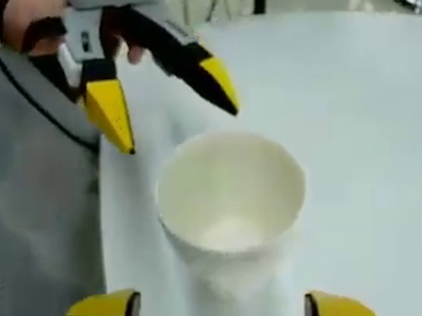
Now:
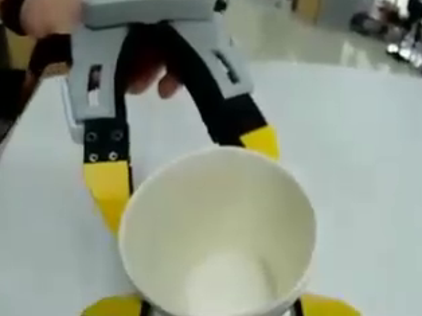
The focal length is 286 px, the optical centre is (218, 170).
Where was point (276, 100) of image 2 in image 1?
[347, 41]
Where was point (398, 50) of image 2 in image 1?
out of view
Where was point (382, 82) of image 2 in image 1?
[417, 24]
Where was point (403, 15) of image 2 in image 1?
out of view
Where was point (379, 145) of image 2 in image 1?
out of view
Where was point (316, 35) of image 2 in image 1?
out of view
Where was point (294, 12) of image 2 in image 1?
out of view
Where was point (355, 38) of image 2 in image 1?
out of view
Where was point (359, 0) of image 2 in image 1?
out of view
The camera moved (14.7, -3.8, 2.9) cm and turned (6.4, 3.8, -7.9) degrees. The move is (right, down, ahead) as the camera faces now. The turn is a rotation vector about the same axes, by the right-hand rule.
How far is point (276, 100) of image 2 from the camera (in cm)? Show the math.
Match in image 1: (347, 41)
Lens distortion: too large to triangulate
Depth by eye ≈ 49.5 cm
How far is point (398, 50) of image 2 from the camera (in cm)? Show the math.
Match in image 1: out of view, so can't triangulate
Depth by eye ≈ 360.8 cm
